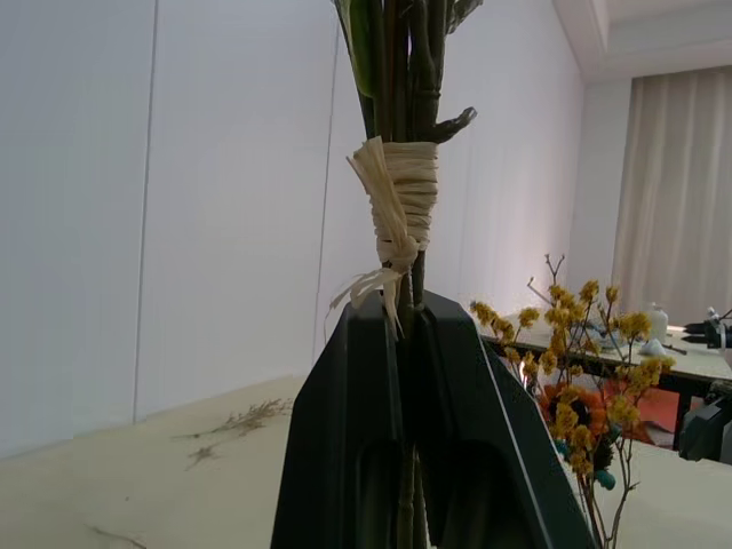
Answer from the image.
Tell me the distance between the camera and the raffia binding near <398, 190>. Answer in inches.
around 3.4 inches
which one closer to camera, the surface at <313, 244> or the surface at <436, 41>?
the surface at <436, 41>
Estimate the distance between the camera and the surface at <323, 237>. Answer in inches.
around 33.3 inches
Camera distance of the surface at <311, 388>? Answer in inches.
around 2.7 inches
